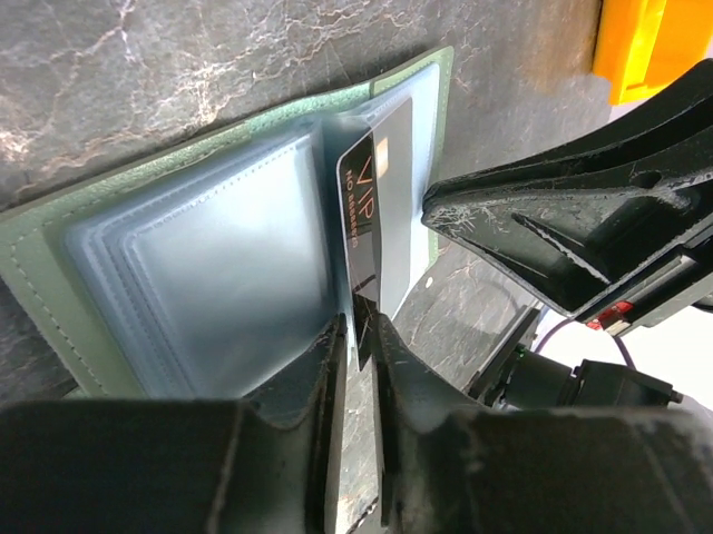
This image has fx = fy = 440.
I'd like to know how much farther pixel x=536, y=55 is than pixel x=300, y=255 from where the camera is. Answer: 13.7 cm.
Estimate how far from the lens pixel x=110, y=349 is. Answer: 9.7 cm.
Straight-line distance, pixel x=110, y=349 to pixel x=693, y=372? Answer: 76.9 cm.
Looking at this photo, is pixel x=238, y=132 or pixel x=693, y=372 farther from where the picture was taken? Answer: Pixel x=693, y=372.
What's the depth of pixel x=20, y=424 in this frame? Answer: 3.3 cm.
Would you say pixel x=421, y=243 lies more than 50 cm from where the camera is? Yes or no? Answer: No.
